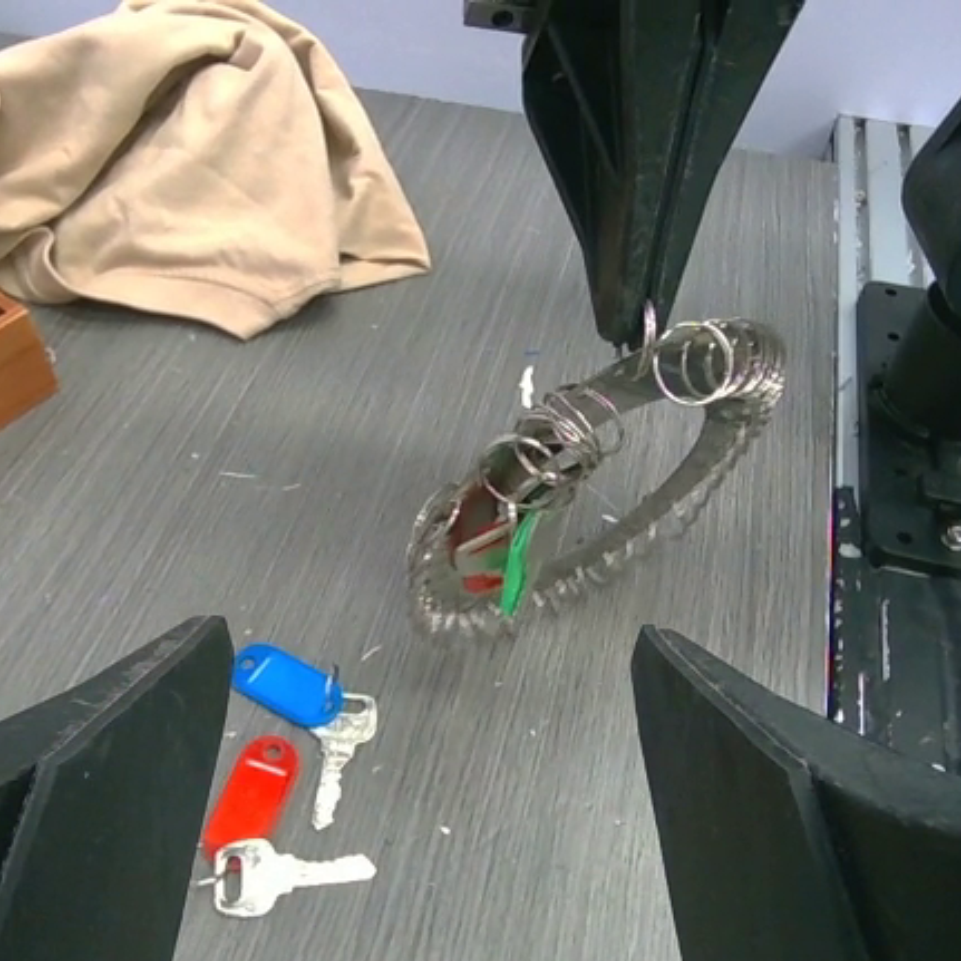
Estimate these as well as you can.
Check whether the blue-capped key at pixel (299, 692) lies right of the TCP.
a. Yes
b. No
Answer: b
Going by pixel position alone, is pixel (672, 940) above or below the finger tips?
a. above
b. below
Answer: b
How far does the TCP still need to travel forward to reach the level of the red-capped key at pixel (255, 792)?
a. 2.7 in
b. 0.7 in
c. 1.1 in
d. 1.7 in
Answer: d
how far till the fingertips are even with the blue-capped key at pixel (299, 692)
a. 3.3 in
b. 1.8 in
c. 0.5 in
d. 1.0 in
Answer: a
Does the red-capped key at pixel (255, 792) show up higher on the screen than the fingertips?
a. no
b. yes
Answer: a
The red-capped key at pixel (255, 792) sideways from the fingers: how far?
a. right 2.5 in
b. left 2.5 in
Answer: b
